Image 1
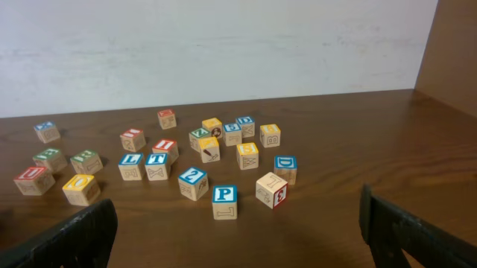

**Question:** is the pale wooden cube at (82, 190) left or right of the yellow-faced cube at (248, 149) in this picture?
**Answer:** left

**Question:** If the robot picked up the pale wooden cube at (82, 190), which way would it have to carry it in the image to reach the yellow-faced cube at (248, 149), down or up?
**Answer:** up

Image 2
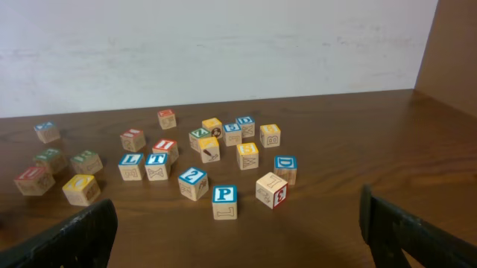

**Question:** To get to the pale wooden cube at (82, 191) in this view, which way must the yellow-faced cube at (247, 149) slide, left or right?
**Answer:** left

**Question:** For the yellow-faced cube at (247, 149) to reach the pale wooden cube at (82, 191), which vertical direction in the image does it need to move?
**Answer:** down

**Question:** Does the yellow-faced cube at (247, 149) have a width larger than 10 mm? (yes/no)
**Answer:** yes

